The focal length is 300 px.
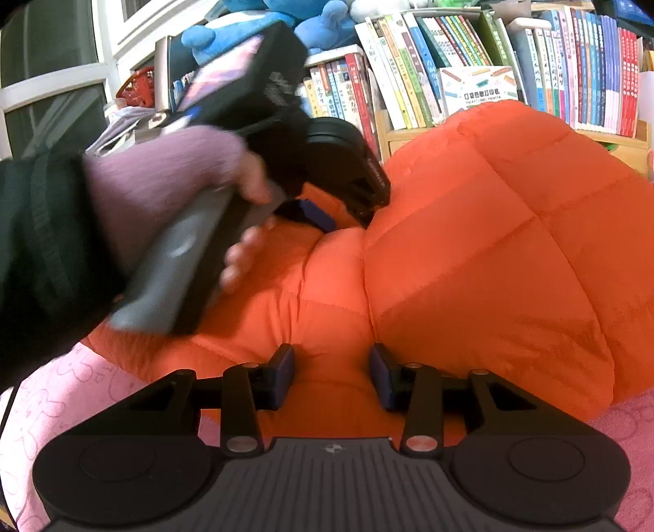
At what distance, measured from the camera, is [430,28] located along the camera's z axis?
1.123 ft

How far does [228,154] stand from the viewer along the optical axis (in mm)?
123

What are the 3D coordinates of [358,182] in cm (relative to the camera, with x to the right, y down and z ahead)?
(1.6, -6.4, 19.2)

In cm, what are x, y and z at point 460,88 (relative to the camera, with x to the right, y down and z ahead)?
(17.4, -26.6, 33.5)

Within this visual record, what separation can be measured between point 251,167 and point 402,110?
401 mm

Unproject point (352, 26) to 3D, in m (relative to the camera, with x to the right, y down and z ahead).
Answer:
(0.031, -0.420, 0.373)

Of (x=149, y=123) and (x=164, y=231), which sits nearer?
(x=164, y=231)

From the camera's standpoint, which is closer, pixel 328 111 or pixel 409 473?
pixel 409 473

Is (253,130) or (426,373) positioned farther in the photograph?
(253,130)

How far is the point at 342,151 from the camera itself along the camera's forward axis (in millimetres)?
159

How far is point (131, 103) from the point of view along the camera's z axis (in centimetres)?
44.8

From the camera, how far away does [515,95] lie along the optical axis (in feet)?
1.036

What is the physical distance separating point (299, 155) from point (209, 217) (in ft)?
0.216

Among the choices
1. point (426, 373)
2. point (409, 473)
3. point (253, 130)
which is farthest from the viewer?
point (253, 130)

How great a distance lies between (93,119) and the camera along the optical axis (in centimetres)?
57.8

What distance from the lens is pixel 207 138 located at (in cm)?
11.6

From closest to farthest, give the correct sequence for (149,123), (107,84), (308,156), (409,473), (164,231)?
(409,473) < (164,231) < (308,156) < (149,123) < (107,84)

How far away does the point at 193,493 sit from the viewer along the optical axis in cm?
3.8

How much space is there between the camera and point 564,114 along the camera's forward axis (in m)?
0.313

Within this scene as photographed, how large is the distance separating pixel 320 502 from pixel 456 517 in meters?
0.022

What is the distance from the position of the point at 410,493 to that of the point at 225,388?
0.185 ft

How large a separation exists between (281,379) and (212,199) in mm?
83

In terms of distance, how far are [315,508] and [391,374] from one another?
0.207 feet
